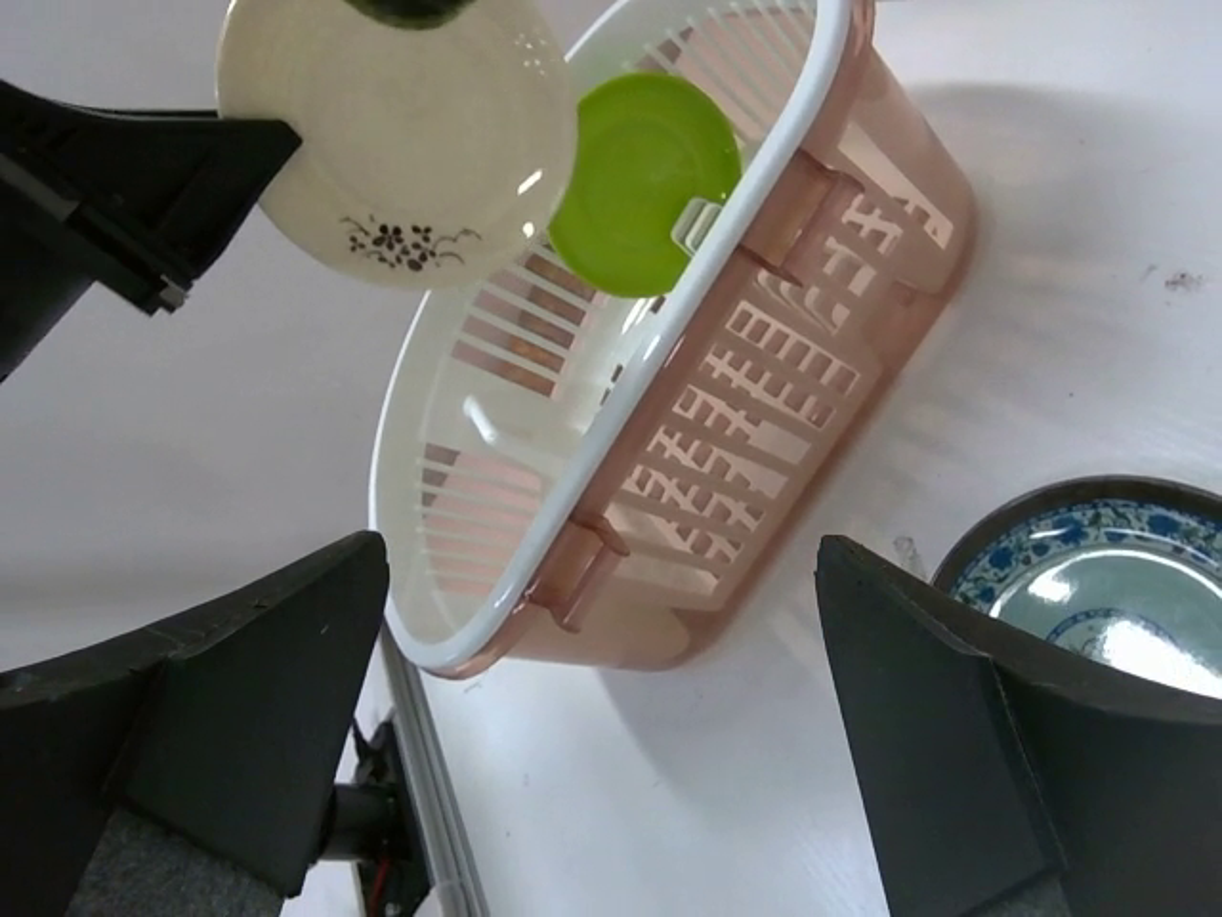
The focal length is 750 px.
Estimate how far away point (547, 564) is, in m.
0.330
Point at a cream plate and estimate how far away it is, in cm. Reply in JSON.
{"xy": [392, 144], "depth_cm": 33.9}
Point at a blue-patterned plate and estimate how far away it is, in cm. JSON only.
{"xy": [1098, 583], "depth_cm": 29.8}
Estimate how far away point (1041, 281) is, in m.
0.365
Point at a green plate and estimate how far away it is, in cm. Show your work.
Pixel: (640, 182)
Opposite edges: (621, 297), (675, 77)
Size in pixels = √((675 − 621)² + (297 − 77)²) = 227 px
True size ≈ 15.0 cm
Distance from the camera = focal length × true size / size in pixels = 750 × 15.0 / 227 = 49.6 cm
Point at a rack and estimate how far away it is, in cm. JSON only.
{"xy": [764, 383], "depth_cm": 35.7}
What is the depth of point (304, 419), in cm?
78.0
